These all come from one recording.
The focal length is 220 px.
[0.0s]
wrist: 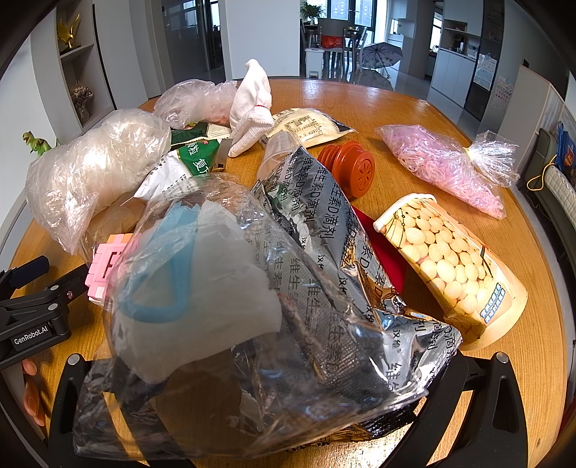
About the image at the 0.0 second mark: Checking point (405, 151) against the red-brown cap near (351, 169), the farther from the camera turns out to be point (405, 151).
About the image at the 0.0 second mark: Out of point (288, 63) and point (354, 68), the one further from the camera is point (354, 68).
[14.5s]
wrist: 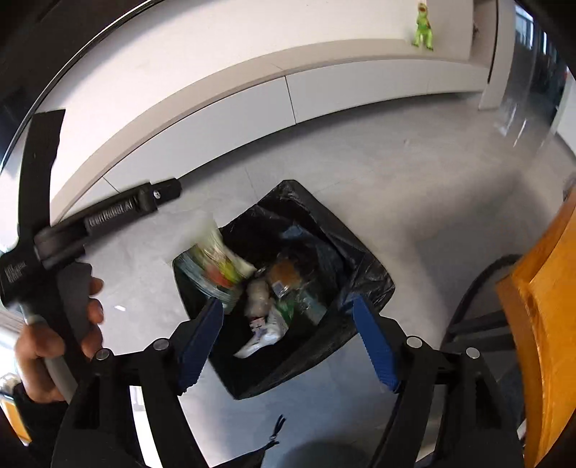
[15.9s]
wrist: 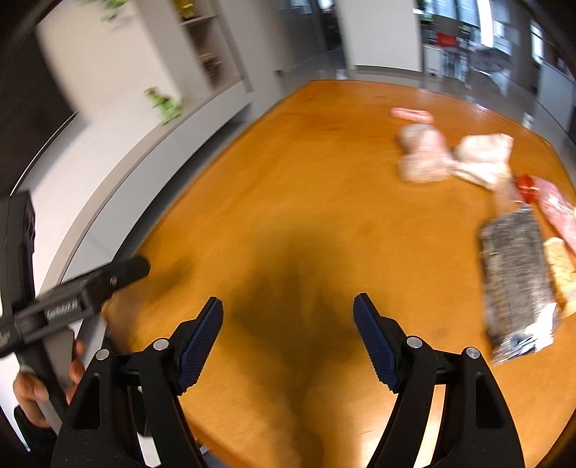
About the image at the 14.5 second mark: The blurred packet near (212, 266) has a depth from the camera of 26 cm.
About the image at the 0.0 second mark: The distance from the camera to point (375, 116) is 27 cm.
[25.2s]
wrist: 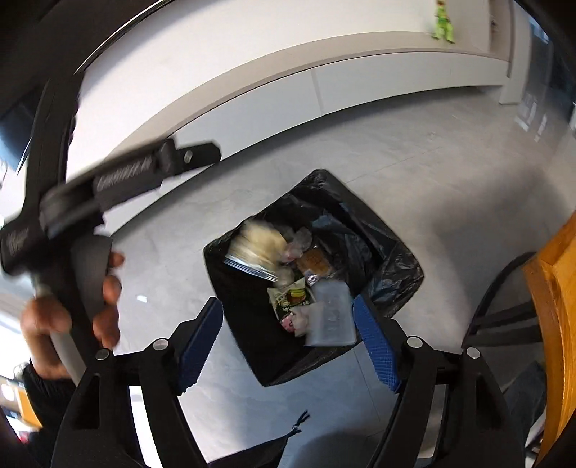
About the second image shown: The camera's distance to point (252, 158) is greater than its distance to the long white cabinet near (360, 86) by 27 cm.
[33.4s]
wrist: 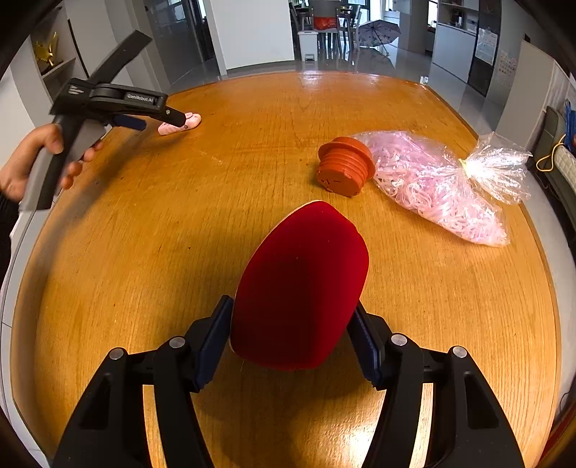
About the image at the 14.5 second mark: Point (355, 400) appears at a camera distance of 42 cm.
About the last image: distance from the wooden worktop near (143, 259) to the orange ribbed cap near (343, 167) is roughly 17 cm
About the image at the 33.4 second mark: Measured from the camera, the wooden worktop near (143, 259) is 16 cm away.
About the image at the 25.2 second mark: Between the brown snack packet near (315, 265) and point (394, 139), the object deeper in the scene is point (394, 139).
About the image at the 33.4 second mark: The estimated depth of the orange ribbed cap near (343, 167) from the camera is 14 cm.
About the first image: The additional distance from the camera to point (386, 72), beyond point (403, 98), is 239 cm.
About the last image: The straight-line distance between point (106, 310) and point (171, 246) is 9 cm.
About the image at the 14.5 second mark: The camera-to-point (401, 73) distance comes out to 56 cm.
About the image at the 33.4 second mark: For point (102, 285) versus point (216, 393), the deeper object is point (102, 285).
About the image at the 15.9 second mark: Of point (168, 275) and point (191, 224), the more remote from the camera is point (191, 224).
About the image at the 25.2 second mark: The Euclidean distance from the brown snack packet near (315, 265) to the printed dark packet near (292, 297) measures 10 cm.
